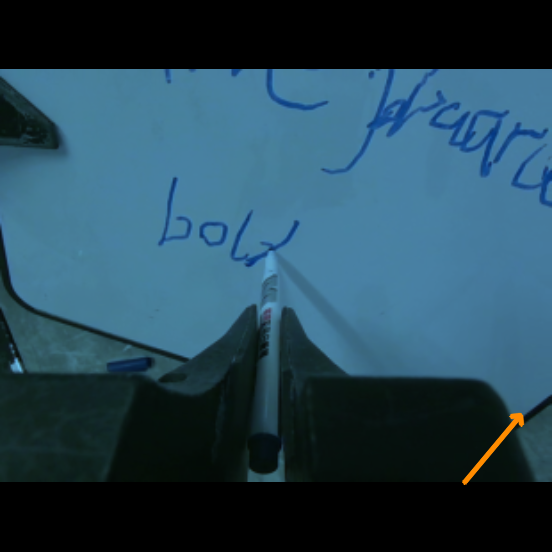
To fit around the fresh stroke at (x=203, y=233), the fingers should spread 17 millimetres.
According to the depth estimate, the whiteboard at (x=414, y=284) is 217 millimetres from the camera.
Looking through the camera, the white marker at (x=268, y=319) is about 145 millimetres away.
